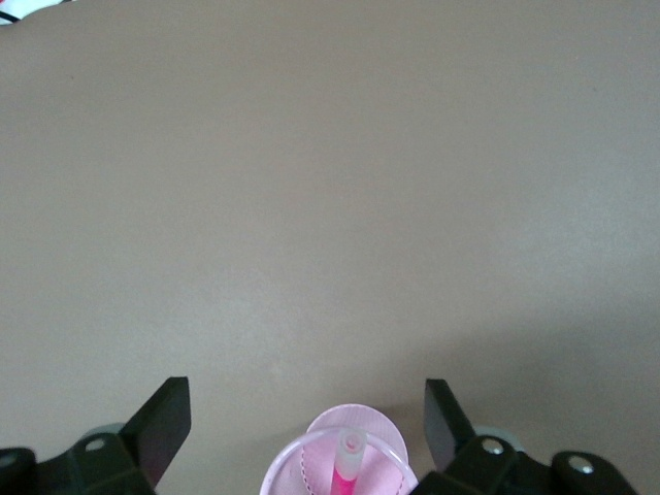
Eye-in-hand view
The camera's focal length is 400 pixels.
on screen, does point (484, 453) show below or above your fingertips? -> below
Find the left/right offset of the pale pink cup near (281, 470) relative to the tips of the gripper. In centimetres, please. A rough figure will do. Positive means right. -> -2
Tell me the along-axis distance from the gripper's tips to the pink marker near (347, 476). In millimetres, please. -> 56
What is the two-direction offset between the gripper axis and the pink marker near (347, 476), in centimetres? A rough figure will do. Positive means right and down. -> [2, 7]
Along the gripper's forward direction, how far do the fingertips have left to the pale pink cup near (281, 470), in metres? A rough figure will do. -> 0.06
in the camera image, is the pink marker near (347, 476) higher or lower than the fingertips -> lower
